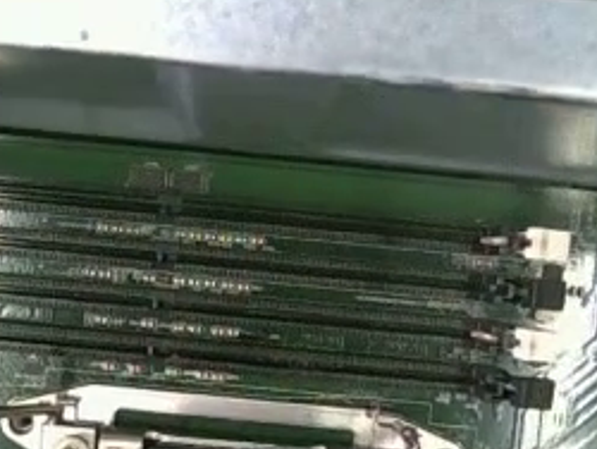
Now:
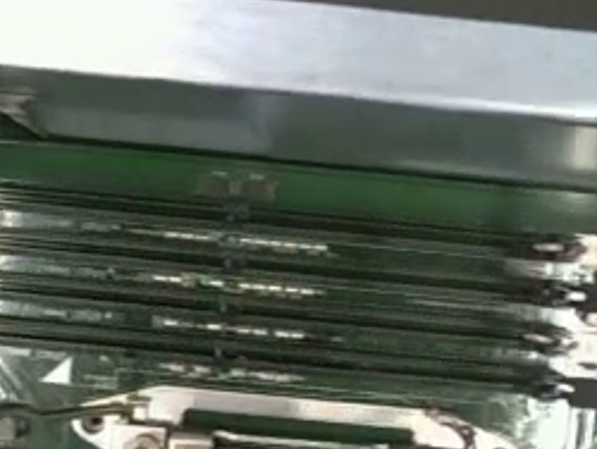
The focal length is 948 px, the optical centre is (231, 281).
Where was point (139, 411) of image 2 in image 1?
[69, 412]
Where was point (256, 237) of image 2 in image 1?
[190, 230]
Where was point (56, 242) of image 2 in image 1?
out of view
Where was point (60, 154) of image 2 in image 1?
out of view
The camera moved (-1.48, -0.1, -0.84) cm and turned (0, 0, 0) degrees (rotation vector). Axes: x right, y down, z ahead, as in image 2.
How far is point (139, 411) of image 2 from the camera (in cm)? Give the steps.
Match in image 1: (69, 412)
Lens distortion: small
Corrected for the turn = (69, 412) rotated by (0, 0, 0) degrees = (69, 412)
Parallax in x = 69 - 139 = -70 px
Pixels from centre = 69 - 231 = -162 px
Depth = (focal length · move right - pixels from centre · move ahead) / parallax = (948 · (-1.48) - (-162) · (-0.84)) / (-70) = (-1403.04 - 136.08) / (-70) = -1539.12 / (-70) = 22.0 cm
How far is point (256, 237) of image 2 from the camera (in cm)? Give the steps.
Match in image 1: (190, 230)
Lens distortion: small
Corrected for the turn = (190, 230) rotated by (0, 0, 0) degrees = (190, 230)
Parallax in x = 190 - 256 = -66 px
Pixels from centre = 190 - 231 = -41 px
Depth = (focal length · move right - pixels from centre · move ahead) / parallax = (948 · (-1.48) - (-41) · (-0.84)) / (-66) = (-1403.04 - 34.44) / (-66) = -1437.48 / (-66) = 21.8 cm
